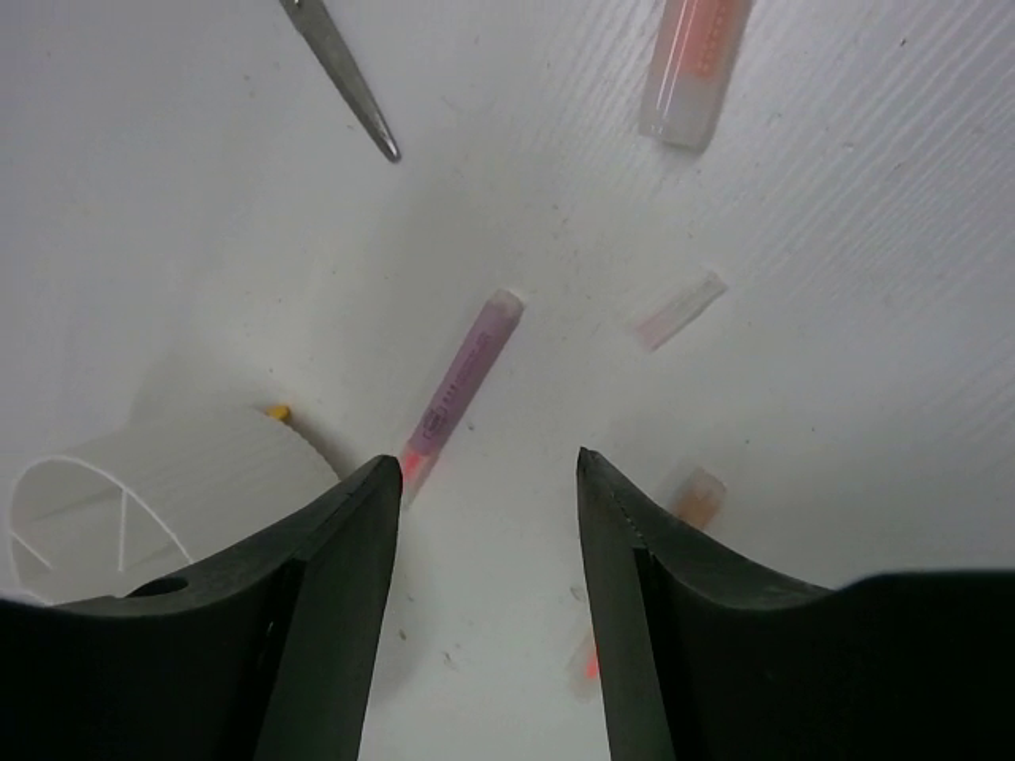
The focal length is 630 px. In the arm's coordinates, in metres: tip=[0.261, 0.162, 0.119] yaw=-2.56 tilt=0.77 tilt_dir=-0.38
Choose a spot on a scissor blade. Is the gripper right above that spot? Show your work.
Scissor blade: pixel (341, 72)
Going straight down, the gripper lands at: (619, 377)
Offset right in the picture ≈ -0.111 m
Offset up in the picture ≈ 0.111 m
Picture right, in the arm's axes = (cos(yaw), sin(yaw)) = (cos(-2.56), sin(-2.56)) = (-0.836, -0.549)
Picture up, in the arm's axes = (-sin(yaw), cos(yaw)) = (0.549, -0.836)
Move = offset right × picture right + offset up × picture up = -0.111 × (-0.836, -0.549) + 0.111 × (0.549, -0.836) = (0.154, -0.032) m
Target = tip + move = (0.261, 0.162) + (0.154, -0.032) = (0.415, 0.130) m
Length of the move = √(0.154² + (-0.032)²) = 0.157 m
Lined up (within 0.02 m)? 0.157 ≥ 0.02, so no
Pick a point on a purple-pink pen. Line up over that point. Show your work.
Purple-pink pen: pixel (460, 381)
Going straight down, the gripper lands at: (619, 377)
Offset right in the picture ≈ -0.067 m
Offset up in the picture ≈ -0.009 m
Picture right, in the arm's axes = (cos(yaw), sin(yaw)) = (cos(-2.56), sin(-2.56)) = (-0.836, -0.549)
Picture up, in the arm's axes = (-sin(yaw), cos(yaw)) = (0.549, -0.836)
Move = offset right × picture right + offset up × picture up = -0.067 × (-0.836, -0.549) + (-0.009) × (0.549, -0.836) = (0.051, 0.044) m
Target = tip + move = (0.261, 0.162) + (0.051, 0.044) = (0.312, 0.206) m
Length of the move = √(0.051² + 0.044²) = 0.067 m
Lined up to begin with (within 0.02 m)? 0.067 ≥ 0.02, so no
